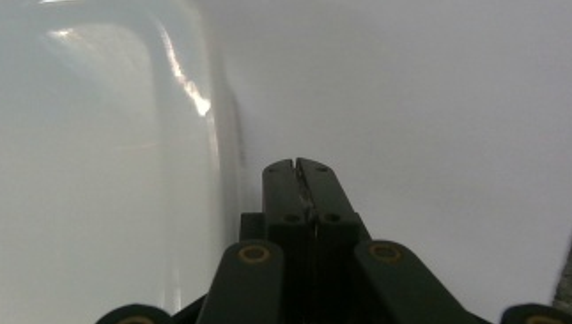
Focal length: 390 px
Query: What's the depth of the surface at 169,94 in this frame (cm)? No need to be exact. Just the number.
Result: 16
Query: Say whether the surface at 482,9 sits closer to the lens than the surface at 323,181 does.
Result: No.
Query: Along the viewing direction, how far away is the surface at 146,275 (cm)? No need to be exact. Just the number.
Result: 15
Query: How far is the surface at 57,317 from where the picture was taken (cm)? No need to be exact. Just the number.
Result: 15
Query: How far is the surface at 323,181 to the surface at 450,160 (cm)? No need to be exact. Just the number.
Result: 8
